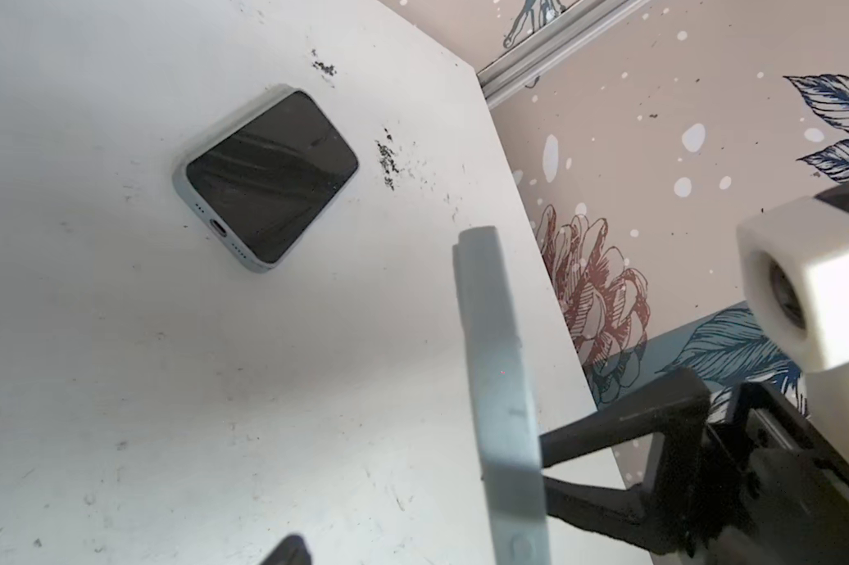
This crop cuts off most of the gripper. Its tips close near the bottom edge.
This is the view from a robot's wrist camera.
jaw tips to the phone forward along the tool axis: 262 millimeters
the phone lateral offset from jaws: left 156 millimeters
